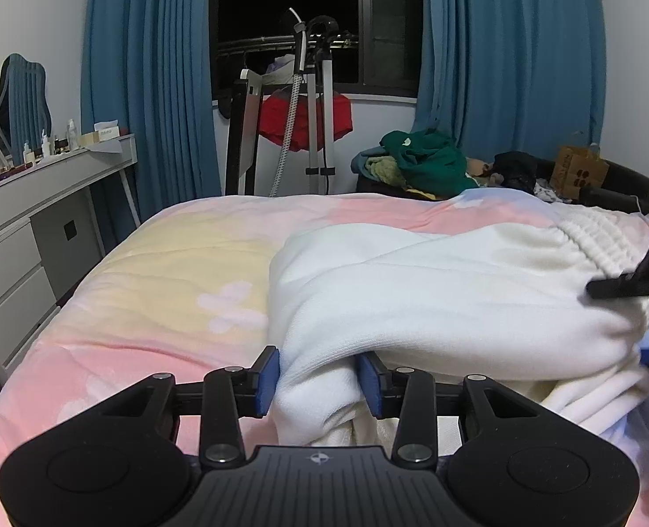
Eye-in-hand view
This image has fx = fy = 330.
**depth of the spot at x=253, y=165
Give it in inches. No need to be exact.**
51 inches

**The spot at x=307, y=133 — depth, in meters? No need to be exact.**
1.29 meters

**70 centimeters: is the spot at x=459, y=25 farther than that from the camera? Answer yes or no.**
yes

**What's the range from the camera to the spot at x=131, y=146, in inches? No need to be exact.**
58 inches

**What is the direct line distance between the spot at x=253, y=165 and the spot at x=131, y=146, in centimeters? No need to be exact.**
80 centimeters

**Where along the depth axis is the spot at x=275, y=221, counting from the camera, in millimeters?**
485 millimeters

